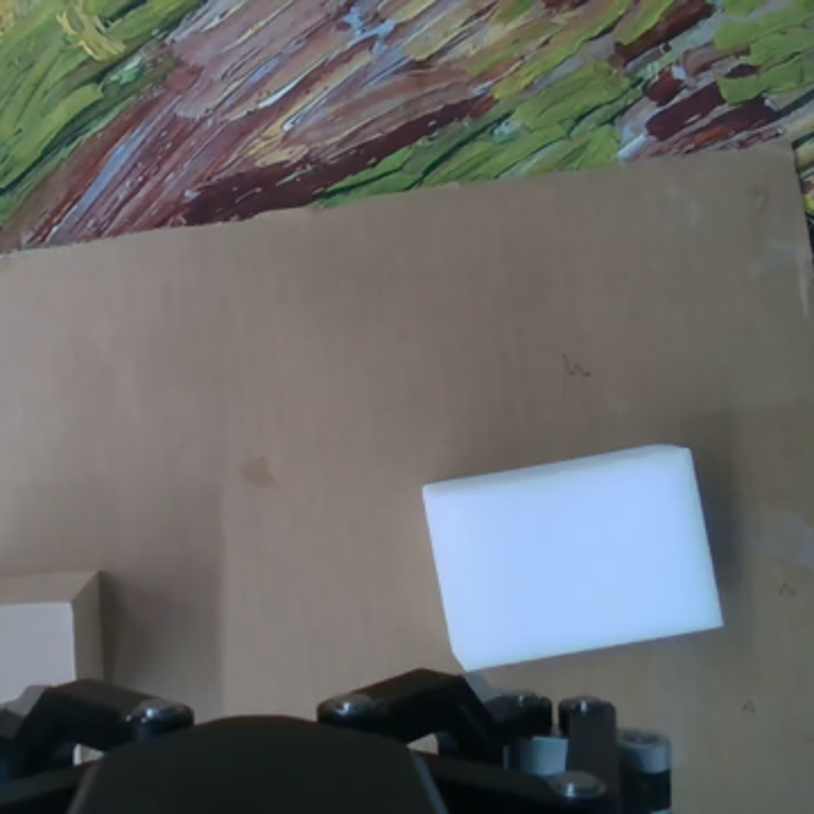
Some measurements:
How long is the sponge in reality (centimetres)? 10.0 cm.
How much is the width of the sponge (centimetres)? 6.9 cm.
